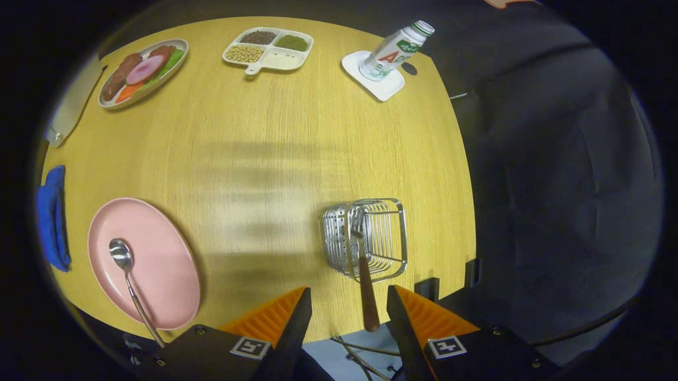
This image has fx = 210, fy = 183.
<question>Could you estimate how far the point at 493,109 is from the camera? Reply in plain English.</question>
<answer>The camera is 23.7 in from the point at 493,109.</answer>
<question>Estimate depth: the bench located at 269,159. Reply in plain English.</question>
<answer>It's roughly 11.9 in from the lens.</answer>
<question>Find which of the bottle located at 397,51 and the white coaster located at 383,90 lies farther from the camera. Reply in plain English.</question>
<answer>The white coaster is farther.</answer>
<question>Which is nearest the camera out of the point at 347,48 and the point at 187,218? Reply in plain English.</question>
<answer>The point at 187,218 is closer.</answer>
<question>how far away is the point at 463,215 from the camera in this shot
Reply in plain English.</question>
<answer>I'd estimate 18.4 in.</answer>
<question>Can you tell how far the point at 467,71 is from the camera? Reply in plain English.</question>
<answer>The depth is 23.4 in.</answer>
